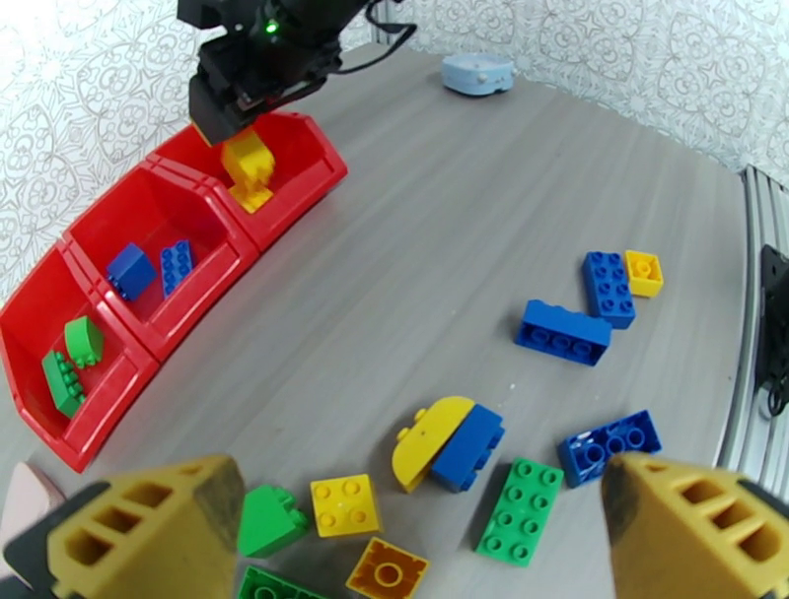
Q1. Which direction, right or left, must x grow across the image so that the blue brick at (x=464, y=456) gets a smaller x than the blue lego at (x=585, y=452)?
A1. Right.

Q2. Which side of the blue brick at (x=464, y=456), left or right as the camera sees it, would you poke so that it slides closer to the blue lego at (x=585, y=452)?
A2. Left.

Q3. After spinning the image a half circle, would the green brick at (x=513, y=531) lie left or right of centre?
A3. Left.

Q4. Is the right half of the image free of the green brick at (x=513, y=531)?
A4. No.

